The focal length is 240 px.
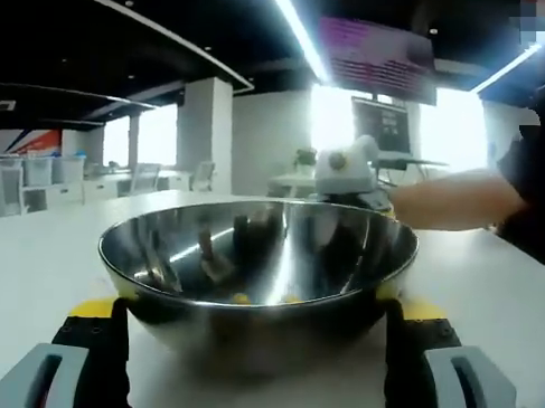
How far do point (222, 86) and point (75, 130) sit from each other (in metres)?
4.57

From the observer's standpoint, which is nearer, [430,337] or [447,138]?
[430,337]

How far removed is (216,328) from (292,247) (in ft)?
0.51

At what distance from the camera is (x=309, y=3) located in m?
1.96

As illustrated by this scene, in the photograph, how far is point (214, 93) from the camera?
153.86 inches

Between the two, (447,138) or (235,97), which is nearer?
(447,138)

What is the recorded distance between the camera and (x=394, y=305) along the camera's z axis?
0.09 m

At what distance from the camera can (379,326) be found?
0.528 feet

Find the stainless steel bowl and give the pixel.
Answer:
[259,272]

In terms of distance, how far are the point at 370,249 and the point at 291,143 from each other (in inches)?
179.88

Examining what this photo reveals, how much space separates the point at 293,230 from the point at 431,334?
0.17 meters

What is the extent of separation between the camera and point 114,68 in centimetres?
290.7

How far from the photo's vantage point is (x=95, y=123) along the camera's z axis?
15.802ft

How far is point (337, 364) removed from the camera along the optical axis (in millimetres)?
126

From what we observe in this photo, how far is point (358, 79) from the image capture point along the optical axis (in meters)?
0.82

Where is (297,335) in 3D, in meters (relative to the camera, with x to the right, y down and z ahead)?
(0.008, 0.043, 0.068)

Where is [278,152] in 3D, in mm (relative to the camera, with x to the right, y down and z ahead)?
(116, -1022, 4649)

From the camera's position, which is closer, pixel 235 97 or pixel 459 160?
pixel 459 160
